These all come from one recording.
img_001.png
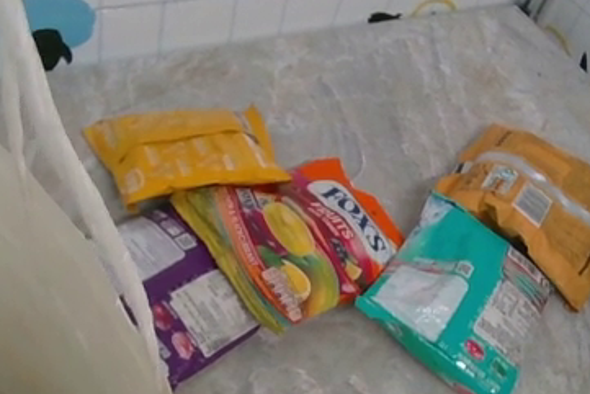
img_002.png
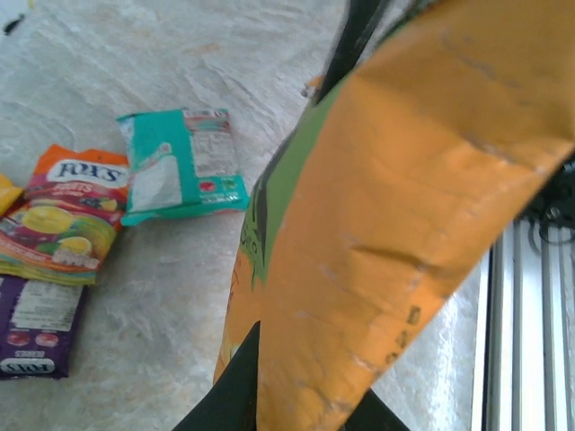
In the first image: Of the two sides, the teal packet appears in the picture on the right.
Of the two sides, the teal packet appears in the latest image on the left.
